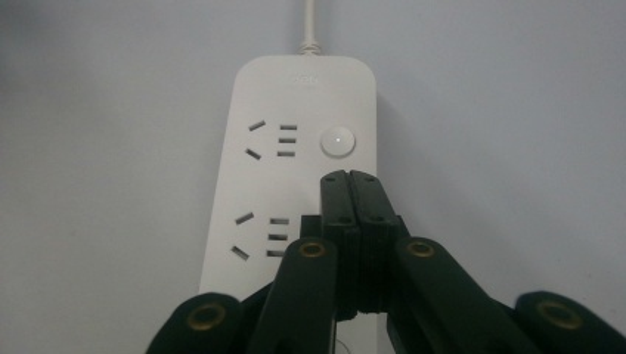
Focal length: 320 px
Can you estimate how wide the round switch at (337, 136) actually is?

0.6 inches

